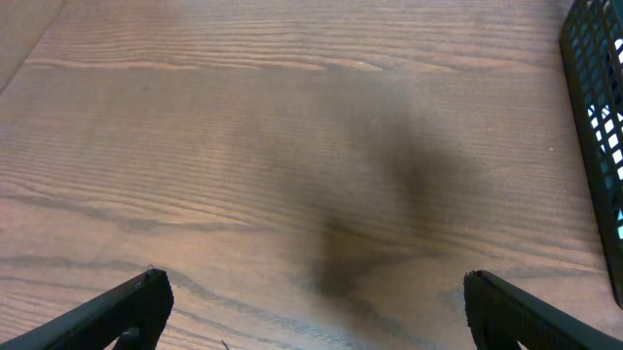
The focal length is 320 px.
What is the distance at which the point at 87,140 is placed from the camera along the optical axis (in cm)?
36.7

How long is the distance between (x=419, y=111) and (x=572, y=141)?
0.128 metres

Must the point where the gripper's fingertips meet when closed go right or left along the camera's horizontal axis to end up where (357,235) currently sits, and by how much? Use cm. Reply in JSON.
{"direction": "right", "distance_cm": 3.7}

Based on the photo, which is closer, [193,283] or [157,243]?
[193,283]

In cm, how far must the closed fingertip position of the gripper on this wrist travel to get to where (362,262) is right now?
16.8

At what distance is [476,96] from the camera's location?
0.975 ft

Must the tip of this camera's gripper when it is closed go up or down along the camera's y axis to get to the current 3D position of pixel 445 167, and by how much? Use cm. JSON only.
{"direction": "up", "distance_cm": 4.0}

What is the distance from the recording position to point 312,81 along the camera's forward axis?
34.1 cm

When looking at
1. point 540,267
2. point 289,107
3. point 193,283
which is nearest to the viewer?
point 540,267

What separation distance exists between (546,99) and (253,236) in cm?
29.1

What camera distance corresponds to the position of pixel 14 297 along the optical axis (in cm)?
30.0

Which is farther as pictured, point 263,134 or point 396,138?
point 263,134

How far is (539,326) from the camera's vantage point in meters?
0.064

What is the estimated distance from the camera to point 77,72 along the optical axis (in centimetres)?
42.2

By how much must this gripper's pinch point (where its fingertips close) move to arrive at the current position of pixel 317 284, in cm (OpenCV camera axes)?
(0.4, 5.4, 15.8)

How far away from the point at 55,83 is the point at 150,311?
480 mm

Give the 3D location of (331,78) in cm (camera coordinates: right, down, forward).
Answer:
(1.8, -10.4, 33.8)

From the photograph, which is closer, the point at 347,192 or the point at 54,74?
the point at 347,192

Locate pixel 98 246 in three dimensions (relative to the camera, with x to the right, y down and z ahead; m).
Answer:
(-0.210, 0.069, 0.305)

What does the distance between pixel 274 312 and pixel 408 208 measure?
138 millimetres

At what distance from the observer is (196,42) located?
0.403 m

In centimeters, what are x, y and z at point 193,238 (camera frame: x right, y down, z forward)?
(-11.1, 5.8, 29.0)

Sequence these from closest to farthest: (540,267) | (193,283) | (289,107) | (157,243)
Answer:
(540,267) → (193,283) → (157,243) → (289,107)

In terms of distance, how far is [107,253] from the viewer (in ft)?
0.985

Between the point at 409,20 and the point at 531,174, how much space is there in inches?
8.21

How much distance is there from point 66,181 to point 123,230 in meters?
0.107

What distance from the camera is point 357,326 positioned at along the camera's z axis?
9.29 inches
